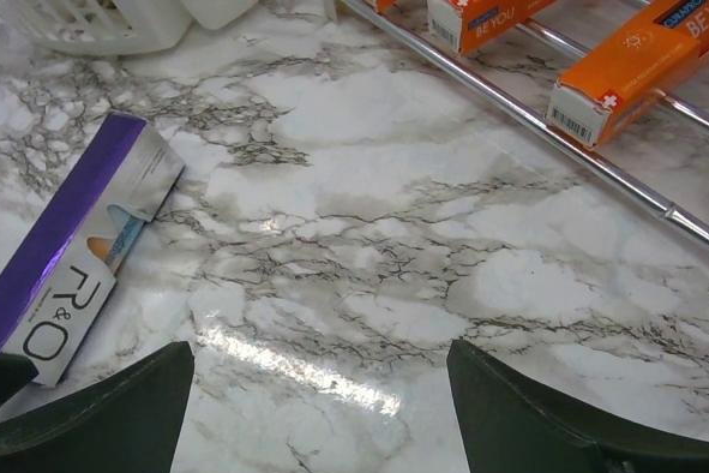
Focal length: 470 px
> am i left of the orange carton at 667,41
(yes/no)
Yes
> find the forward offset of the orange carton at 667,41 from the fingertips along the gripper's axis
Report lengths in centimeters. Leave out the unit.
17.1
